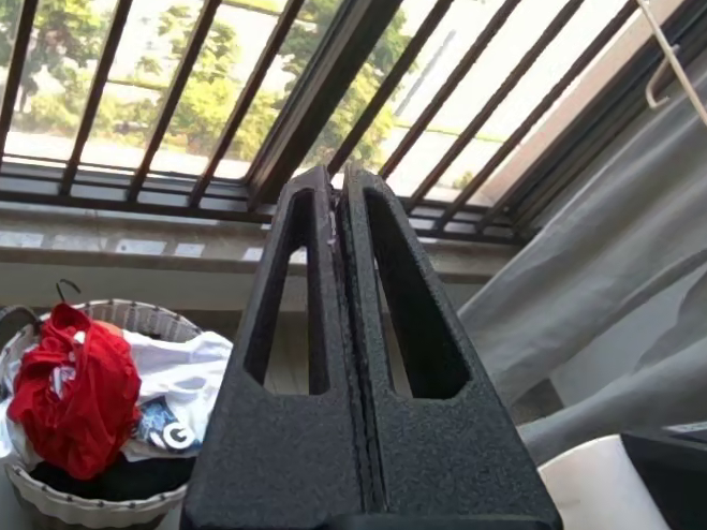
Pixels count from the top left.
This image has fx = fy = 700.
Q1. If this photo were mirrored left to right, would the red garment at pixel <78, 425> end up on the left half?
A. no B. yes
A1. A

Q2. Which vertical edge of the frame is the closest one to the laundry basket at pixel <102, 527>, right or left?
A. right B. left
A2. B

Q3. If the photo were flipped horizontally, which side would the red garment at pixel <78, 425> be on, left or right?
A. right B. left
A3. A

